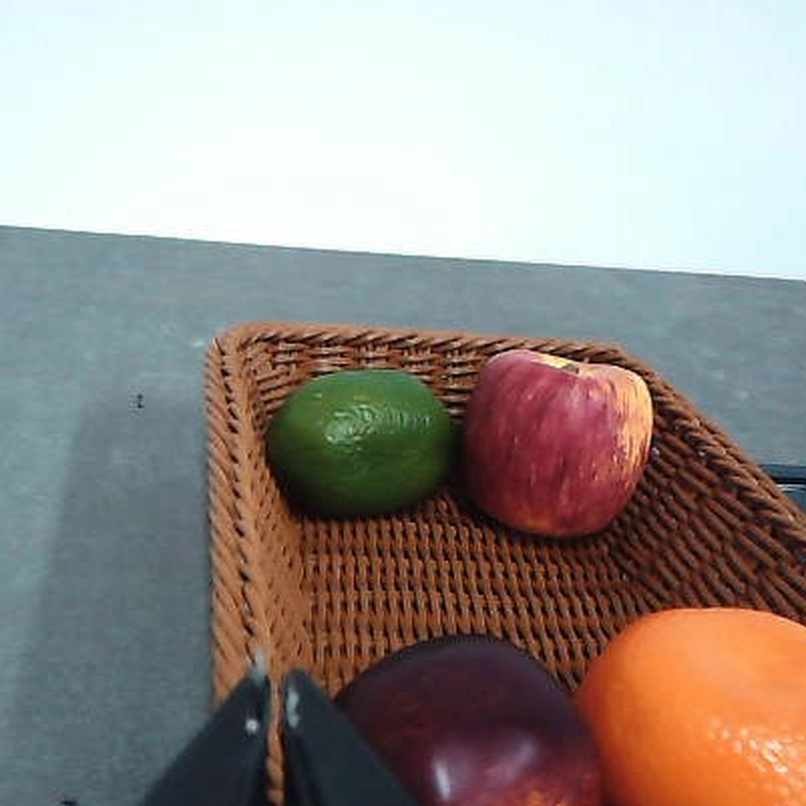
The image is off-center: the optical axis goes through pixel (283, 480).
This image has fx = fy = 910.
Please provide the camera-relative position of the red apple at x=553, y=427 as an (x, y, z) triple in centimetres, using the convention x right, y down, z forward. Answer: (9.9, -2.0, 33.4)
